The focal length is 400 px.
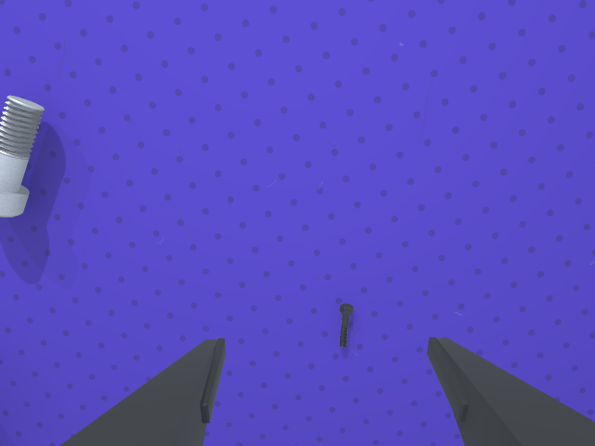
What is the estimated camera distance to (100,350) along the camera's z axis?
17.2 centimetres

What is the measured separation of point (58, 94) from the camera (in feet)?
0.501

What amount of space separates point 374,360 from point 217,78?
0.430ft

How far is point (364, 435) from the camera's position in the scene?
17.6 cm

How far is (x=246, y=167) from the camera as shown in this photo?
6.14 inches

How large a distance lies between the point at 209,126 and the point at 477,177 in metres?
0.106

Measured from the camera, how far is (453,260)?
0.161 m

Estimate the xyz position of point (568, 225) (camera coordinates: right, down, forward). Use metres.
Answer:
(0.107, 0.001, 0.157)

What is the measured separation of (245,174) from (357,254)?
55mm

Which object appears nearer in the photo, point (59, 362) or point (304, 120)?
point (304, 120)

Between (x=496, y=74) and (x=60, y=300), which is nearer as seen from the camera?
(x=496, y=74)

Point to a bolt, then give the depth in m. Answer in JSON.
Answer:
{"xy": [346, 314], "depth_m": 0.162}

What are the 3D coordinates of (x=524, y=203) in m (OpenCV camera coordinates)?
(0.089, -0.008, 0.156)

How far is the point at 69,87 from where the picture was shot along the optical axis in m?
0.152

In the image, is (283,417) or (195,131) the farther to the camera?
(283,417)

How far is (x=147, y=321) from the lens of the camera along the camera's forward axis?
0.554 feet

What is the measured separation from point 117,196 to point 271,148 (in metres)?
0.065

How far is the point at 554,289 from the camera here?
16.2 centimetres
